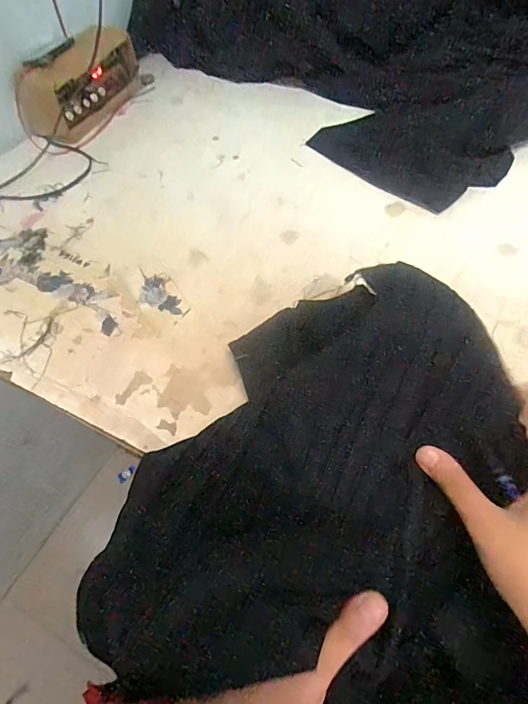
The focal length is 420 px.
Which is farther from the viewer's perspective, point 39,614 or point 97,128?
point 39,614

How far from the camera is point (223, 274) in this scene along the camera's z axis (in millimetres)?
453

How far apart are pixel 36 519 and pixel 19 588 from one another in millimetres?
175

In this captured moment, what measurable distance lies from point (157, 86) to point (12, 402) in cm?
60.6

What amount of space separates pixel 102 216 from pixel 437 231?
0.396m

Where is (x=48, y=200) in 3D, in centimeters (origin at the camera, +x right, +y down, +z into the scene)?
(-27.5, -19.3, 53.8)

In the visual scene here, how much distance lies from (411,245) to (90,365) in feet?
1.171

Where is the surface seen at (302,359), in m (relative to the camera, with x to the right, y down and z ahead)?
(0.033, 0.007, 0.362)

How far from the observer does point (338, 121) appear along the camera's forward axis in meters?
0.588

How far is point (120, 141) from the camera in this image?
1.989ft

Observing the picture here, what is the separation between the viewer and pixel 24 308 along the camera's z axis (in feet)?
1.454

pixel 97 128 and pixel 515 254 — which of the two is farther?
pixel 97 128

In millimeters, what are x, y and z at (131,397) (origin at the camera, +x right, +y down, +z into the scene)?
(-120, 41, 381)

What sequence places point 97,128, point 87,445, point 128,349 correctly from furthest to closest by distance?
point 87,445 > point 97,128 > point 128,349

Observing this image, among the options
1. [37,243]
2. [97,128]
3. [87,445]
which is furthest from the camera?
[87,445]

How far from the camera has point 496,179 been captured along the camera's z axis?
1.650ft

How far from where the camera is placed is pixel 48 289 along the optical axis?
0.456 metres

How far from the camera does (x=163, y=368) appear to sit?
393mm

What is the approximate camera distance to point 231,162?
56.1cm

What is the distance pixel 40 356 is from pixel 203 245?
0.677ft

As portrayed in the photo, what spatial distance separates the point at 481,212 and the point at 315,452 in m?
0.340

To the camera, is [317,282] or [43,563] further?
[43,563]

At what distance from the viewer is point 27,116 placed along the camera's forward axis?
0.575 meters
